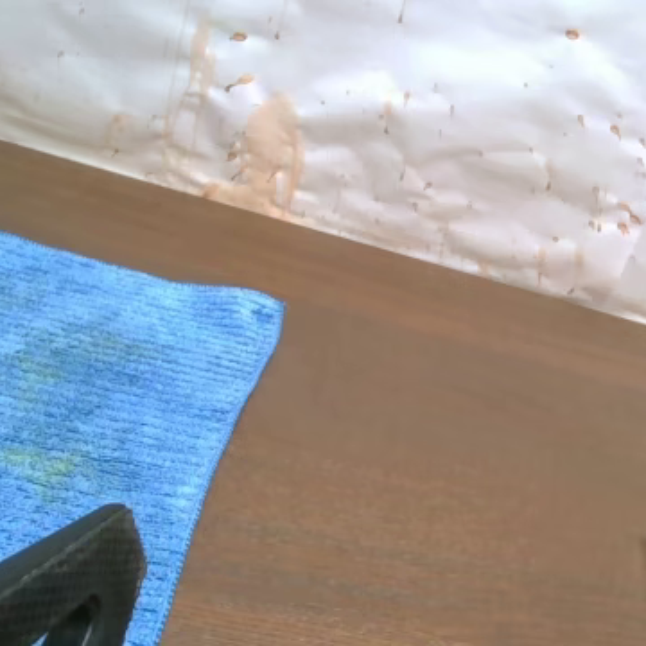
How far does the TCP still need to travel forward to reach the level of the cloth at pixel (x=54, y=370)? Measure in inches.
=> About 8.0 inches.
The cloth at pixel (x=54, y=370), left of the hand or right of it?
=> Left.
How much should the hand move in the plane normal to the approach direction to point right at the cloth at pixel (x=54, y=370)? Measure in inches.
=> Left by 8.6 inches, then down by 3.9 inches.
